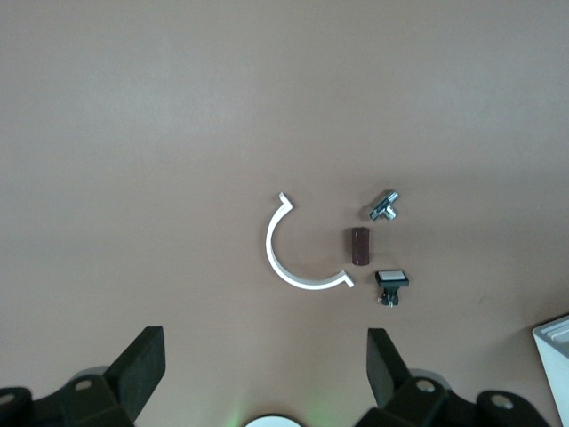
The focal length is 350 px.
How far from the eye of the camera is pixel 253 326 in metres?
0.633

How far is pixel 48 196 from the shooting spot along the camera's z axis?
1.894ft

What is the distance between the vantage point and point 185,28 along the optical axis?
51.8 cm

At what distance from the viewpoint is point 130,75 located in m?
0.534

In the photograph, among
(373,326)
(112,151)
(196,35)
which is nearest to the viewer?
(196,35)

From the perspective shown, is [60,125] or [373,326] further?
[373,326]

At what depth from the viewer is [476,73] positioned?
53.4 centimetres

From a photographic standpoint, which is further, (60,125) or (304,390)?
(304,390)

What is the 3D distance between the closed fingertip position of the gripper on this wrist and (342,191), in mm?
438

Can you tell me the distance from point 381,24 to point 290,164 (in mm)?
252

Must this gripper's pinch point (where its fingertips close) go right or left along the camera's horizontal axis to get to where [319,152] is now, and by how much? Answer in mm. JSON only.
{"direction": "right", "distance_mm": 63}

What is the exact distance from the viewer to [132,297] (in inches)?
24.40

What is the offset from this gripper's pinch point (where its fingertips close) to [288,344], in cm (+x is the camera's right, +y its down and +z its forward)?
(1.3, 17.5, 47.7)

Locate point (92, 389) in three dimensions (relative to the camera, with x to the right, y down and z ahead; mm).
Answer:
(-61, 53, 106)

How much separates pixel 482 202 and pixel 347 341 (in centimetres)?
34.2

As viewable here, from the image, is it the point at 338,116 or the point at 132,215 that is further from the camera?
the point at 132,215

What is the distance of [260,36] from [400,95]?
0.235 metres

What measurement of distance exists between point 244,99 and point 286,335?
1.383ft

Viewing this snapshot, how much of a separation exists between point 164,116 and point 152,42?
110 millimetres

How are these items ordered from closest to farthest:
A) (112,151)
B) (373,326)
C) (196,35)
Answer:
(196,35) < (112,151) < (373,326)

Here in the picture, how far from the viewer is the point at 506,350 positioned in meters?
0.646

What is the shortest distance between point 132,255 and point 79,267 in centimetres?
10.0

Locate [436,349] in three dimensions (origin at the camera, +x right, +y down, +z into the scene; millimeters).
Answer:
(282, 248, 645)

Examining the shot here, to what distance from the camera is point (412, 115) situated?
548 mm

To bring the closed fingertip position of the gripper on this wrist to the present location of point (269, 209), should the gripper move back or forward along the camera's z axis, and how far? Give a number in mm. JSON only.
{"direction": "forward", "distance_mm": 419}

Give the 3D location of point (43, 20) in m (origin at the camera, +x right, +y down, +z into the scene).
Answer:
(-0.368, -0.296, 0.516)

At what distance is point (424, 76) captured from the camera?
0.534 metres
